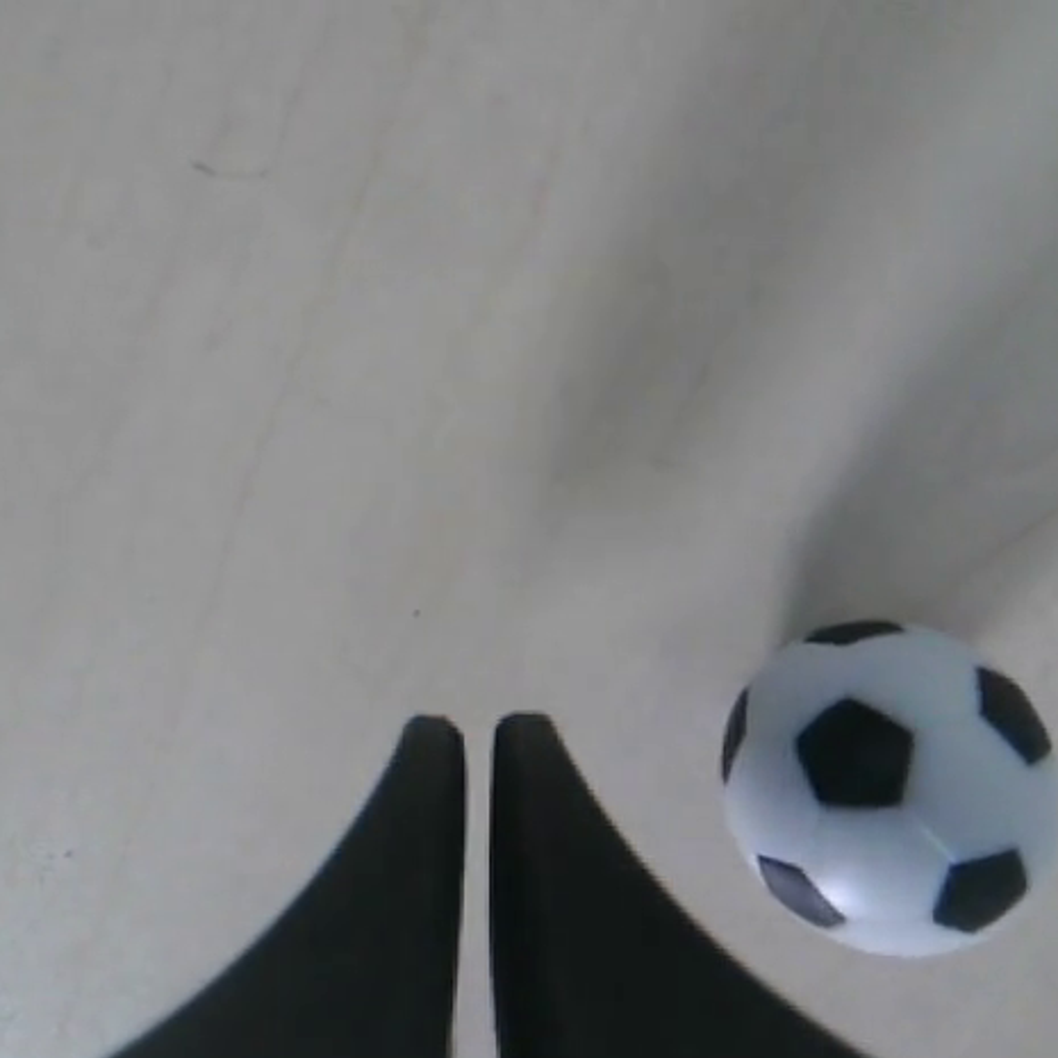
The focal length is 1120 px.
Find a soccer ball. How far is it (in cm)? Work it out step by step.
Location: (888, 783)
Endpoints: (779, 899), (1002, 676)
Size in the image = sqrt((1002 - 779)^2 + (899 - 676)^2) = 315 px
Actual size: about 3.3 cm
Depth = focal length * actual size / size in the image = 1120 * 3.3 / 315 = 11.7 cm
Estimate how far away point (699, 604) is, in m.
0.134
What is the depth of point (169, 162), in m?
0.109
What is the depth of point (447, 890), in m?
0.083
